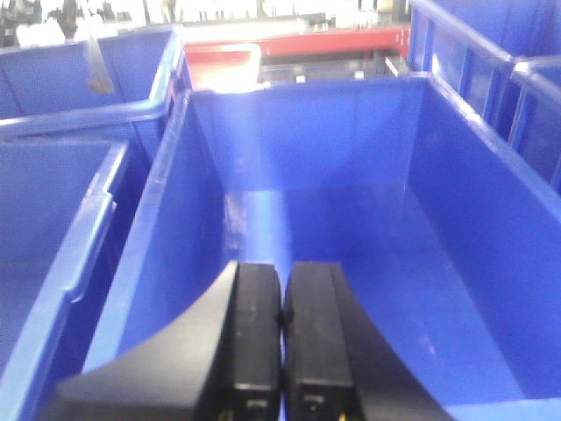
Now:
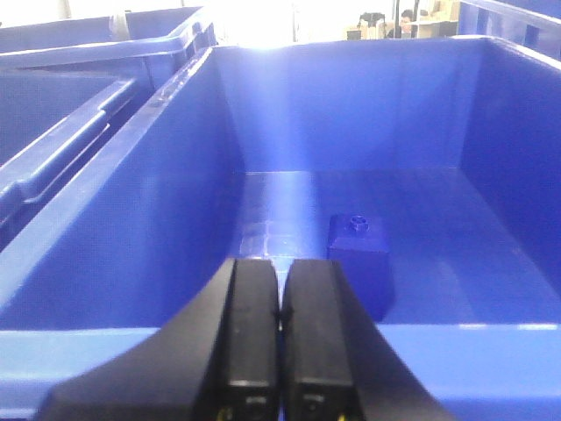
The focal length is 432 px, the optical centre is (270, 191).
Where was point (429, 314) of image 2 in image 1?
[379, 329]
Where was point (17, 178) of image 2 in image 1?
[64, 286]
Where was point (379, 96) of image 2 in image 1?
[338, 128]
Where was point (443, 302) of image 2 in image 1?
[390, 317]
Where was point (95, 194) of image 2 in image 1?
[131, 305]
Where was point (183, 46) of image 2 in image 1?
[165, 106]
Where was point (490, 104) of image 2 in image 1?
[429, 137]
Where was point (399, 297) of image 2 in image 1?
hidden
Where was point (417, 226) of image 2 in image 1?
[372, 245]
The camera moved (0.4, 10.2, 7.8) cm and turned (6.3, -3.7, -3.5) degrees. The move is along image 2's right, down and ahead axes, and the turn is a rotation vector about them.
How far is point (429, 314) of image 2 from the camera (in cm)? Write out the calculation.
Same point in image 1: (379, 329)
Lens distortion: small
Corrected for the turn = (379, 329) rotated by (-6.3, 3.7, 3.5) degrees = (404, 394)
Shift in y = 394 - 314 = 80 px
Pixels from centre = 394 - 191 = 203 px
Depth = (focal length * move down - pixels from centre * move ahead) / shift = (432 * 10.2 - 203 * 7.8) / 80 = (4406.4 - 1583.4) / 80 = 2823 / 80 = 35.3 cm
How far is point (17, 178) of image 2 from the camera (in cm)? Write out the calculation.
Same point in image 1: (64, 286)
Lens distortion: small
Corrected for the turn = (64, 286) rotated by (-6.3, 3.7, 3.5) degrees = (85, 322)
Shift in y = 322 - 178 = 144 px
Pixels from centre = 322 - 191 = 131 px
Depth = (focal length * move down - pixels from centre * move ahead) / shift = (432 * 10.2 - 131 * 7.8) / 144 = (4406.4 - 1021.8) / 144 = 3384.6 / 144 = 23.5 cm
